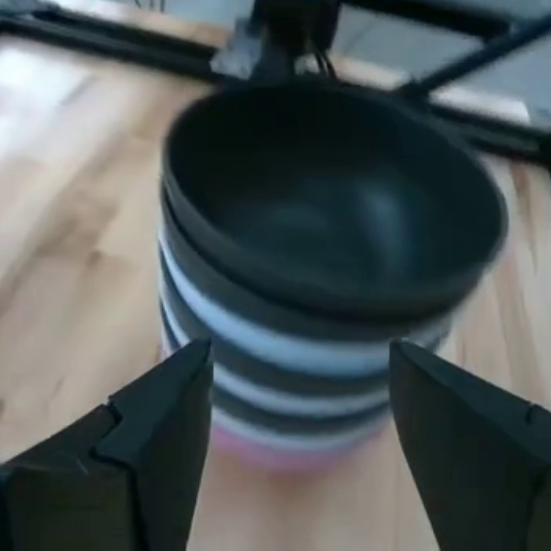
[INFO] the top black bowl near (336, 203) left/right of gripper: right
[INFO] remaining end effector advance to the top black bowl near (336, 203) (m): 0.184
